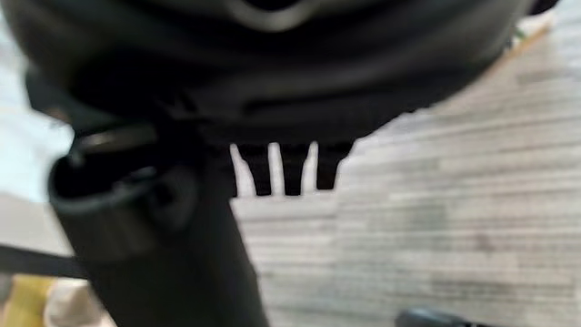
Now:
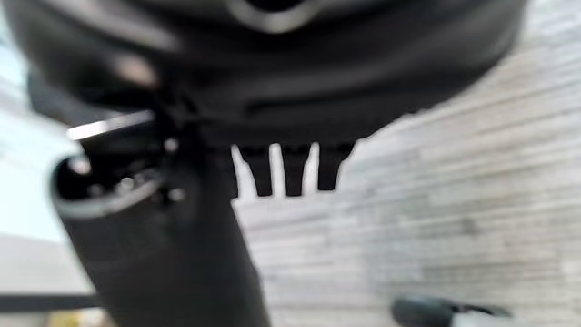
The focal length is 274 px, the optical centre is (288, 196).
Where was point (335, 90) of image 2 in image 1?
on the gripper
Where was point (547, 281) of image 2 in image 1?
[560, 305]
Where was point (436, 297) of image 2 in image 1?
[445, 312]
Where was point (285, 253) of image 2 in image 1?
[282, 251]
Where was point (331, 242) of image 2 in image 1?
[334, 244]
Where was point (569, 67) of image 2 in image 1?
out of view
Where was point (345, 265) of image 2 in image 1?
[347, 270]
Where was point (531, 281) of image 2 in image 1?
[544, 305]
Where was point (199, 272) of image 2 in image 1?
on the gripper
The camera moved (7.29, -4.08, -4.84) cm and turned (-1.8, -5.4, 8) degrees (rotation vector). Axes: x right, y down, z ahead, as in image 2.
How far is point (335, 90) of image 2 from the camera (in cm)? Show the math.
In image 1: it moves with the camera, so can't triangulate
Depth by eye ≈ 5.6 cm
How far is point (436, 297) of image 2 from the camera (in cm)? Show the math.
In image 1: (445, 312)
Lens distortion: small
Corrected for the turn = (445, 312) rotated by (1.8, 5.4, -8) degrees = (494, 283)
Shift in x = 494 - 436 = 58 px
Pixels from centre = 494 - 288 = 206 px
Depth = (focal length · move right - pixels from centre · move ahead) / shift = (274 · 7.29 - 206 · (-4.84)) / 58 = (1997.46 - (-997.04)) / 58 = 2994.5 / 58 = 51.6 cm
